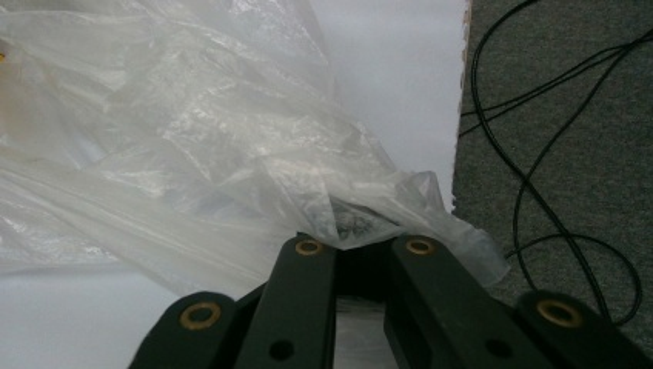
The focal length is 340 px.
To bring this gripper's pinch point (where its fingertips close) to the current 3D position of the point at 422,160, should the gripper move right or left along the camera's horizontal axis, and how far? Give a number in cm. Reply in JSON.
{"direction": "right", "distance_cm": 2.9}

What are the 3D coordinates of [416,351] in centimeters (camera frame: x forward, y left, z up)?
(6.5, -1.8, -3.3)

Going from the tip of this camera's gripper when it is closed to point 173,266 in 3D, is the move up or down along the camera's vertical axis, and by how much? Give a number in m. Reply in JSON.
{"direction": "down", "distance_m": 0.022}

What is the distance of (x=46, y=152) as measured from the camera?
13.6 centimetres

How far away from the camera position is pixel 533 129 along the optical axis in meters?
0.967

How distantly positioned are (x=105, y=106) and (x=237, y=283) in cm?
8.8

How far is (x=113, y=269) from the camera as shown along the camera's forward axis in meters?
0.134

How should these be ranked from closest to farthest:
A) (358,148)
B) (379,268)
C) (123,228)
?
(379,268), (358,148), (123,228)

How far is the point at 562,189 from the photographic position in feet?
3.039

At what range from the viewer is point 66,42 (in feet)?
0.459

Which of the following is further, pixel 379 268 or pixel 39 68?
pixel 39 68

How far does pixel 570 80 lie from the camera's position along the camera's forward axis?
0.972m

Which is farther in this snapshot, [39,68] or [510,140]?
[510,140]

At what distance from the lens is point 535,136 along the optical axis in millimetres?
963

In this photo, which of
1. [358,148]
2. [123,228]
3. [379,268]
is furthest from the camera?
[123,228]

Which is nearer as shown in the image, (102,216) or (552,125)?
(102,216)

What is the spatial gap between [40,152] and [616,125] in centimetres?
123.6

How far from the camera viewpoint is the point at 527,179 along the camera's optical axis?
3.092 ft

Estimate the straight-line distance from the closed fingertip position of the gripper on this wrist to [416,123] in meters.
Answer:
0.047

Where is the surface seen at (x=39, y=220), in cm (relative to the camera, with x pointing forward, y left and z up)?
(13.3, 11.4, -1.5)

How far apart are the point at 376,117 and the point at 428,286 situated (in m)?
0.089

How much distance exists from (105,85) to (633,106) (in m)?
1.255

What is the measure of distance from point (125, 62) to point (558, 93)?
1152mm

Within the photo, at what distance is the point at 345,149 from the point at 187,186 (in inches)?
2.41

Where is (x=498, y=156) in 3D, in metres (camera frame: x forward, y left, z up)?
(0.973, -0.503, 0.082)

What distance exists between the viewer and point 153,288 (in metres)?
0.130

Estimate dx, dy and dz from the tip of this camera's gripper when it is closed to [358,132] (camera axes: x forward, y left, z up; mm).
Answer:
(-8, -1, 22)
